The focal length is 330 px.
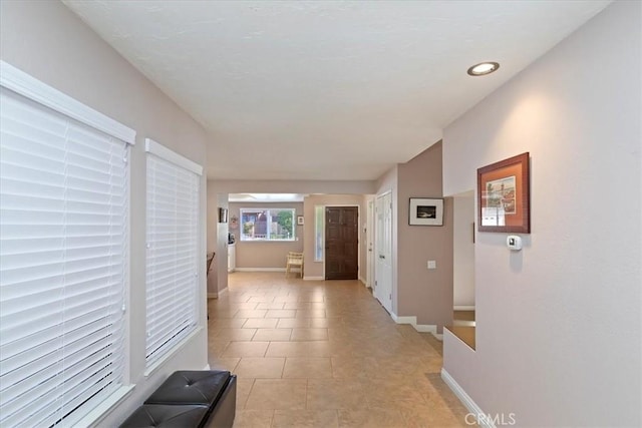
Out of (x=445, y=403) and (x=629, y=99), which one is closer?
(x=629, y=99)

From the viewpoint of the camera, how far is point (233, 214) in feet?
35.4

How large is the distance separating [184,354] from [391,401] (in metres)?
1.79

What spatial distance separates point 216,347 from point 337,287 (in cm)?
428

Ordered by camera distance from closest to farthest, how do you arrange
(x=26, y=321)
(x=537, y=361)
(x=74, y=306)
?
(x=26, y=321), (x=74, y=306), (x=537, y=361)

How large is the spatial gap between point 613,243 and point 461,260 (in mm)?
5123

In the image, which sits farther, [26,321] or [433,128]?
[433,128]

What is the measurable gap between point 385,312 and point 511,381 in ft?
11.9

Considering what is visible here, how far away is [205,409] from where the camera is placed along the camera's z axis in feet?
6.13

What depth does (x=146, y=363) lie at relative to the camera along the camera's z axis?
6.78 feet

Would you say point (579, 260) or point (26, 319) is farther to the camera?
point (579, 260)

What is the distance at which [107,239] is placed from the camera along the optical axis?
1677 millimetres

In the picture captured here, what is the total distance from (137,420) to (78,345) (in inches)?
22.9

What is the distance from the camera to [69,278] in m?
1.42

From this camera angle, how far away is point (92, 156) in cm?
155

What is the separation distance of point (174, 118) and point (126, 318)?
1.42 m

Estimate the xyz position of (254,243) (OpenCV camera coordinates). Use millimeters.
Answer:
(-2177, 949, 10688)

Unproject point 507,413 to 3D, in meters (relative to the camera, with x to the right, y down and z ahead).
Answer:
(1.20, 1.29, 2.11)

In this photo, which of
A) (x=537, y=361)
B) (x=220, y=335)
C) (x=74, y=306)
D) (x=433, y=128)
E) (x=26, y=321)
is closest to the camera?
(x=26, y=321)

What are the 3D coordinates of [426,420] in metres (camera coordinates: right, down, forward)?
(0.82, 1.60, 2.54)

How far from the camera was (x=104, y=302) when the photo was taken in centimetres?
166

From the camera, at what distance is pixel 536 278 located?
1.84 metres

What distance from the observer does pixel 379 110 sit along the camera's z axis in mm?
2639
